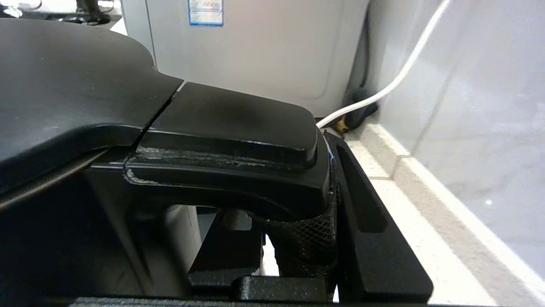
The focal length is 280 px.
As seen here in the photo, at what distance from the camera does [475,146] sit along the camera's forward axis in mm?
304

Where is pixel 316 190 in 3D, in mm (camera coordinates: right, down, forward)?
(10, 8, 67)

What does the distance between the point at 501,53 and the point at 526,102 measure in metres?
0.06

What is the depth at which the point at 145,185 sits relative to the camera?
6.5 centimetres

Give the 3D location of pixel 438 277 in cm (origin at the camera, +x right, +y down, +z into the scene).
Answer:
(17.8, 12.9, 29.7)

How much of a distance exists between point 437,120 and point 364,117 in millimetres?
143

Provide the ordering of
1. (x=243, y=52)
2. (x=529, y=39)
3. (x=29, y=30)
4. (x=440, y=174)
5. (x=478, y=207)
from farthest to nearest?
(x=243, y=52), (x=440, y=174), (x=478, y=207), (x=529, y=39), (x=29, y=30)

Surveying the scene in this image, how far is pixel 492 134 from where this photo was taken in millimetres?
286

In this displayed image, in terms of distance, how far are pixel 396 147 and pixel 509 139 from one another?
0.16 meters

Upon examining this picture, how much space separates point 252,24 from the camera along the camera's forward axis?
15.42 inches

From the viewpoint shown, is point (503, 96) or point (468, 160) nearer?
point (503, 96)

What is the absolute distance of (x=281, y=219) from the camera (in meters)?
0.07

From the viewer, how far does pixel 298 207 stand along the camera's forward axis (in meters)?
0.07

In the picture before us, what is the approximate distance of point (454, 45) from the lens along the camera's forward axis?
0.32m

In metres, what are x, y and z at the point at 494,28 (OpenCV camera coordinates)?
(0.226, -0.133, 0.280)

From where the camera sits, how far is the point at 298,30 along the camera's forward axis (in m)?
0.41

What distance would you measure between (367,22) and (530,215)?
13.73 inches

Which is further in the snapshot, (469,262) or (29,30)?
(469,262)

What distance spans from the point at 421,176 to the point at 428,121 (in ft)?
0.24

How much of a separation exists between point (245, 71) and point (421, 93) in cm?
25.7

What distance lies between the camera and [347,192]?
89 millimetres

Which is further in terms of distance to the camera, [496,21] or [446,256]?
[446,256]

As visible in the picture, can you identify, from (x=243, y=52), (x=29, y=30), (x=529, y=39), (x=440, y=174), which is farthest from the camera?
(x=243, y=52)
